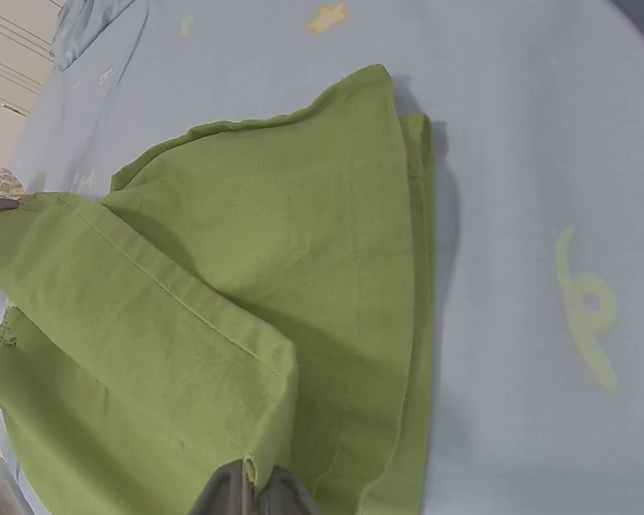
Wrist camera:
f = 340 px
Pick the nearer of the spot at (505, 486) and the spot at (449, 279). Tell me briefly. I'd say the spot at (505, 486).
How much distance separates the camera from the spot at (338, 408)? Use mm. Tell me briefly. 116 mm, roughly.
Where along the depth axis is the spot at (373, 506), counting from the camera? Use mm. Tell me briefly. 104 mm.
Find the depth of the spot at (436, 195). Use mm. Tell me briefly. Approximately 141 mm.
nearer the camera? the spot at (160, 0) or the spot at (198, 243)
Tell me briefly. That's the spot at (198, 243).
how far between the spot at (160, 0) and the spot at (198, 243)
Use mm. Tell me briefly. Straight line: 543 mm.
